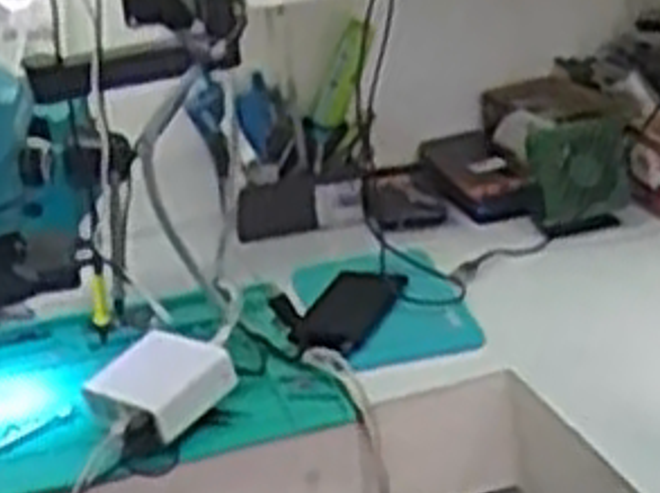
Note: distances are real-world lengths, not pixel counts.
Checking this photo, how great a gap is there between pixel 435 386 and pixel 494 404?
64 millimetres

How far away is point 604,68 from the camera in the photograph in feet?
4.485

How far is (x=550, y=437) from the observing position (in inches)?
44.36

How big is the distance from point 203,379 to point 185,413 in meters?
0.034

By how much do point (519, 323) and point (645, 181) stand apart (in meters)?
0.208

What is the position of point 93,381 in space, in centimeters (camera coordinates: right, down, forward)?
(-19.2, 11.1, 121.3)

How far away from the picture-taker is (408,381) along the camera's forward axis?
1240mm

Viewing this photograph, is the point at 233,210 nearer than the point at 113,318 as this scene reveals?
No

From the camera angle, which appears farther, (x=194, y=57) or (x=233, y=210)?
(x=233, y=210)

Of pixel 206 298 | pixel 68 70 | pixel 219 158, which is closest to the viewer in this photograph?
pixel 68 70

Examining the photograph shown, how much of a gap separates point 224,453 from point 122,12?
1.338 ft

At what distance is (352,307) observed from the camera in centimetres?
132.5

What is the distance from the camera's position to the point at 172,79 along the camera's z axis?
4.004 ft

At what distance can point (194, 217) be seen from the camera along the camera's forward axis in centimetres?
142.3

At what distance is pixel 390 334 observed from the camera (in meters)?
1.275

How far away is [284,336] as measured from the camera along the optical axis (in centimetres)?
120.2

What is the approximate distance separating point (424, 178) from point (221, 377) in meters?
0.401

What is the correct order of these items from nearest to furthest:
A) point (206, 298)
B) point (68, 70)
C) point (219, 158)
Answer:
point (68, 70)
point (206, 298)
point (219, 158)

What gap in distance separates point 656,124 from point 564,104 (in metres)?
0.115

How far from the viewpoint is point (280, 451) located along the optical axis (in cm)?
115.9

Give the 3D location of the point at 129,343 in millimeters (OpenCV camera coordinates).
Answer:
(-163, 80, 1214)

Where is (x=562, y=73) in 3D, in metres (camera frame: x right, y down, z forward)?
(0.227, -0.171, 1.423)

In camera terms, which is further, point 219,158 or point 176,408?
point 219,158
